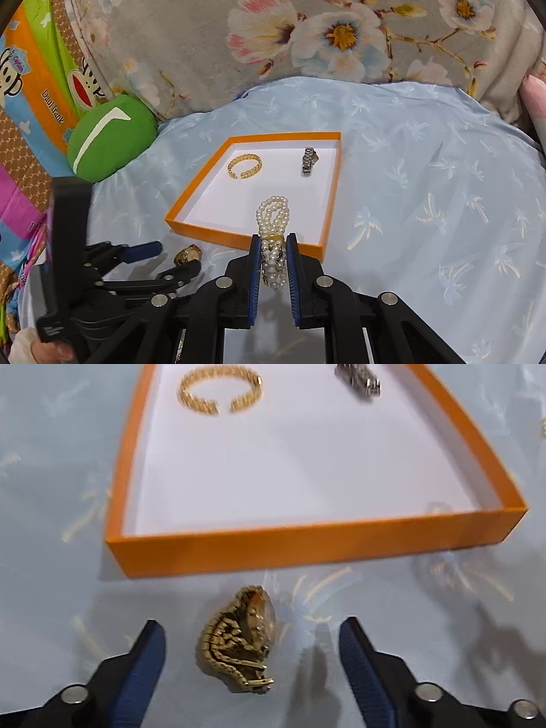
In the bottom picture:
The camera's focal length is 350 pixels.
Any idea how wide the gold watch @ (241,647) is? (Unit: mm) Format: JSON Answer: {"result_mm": 29}
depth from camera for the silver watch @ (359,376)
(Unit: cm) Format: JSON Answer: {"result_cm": 24.0}
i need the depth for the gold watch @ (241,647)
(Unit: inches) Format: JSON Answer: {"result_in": 5.1}
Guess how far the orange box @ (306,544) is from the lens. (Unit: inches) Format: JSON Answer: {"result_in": 5.7}
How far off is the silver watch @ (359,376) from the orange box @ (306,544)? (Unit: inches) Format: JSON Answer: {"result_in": 6.5}
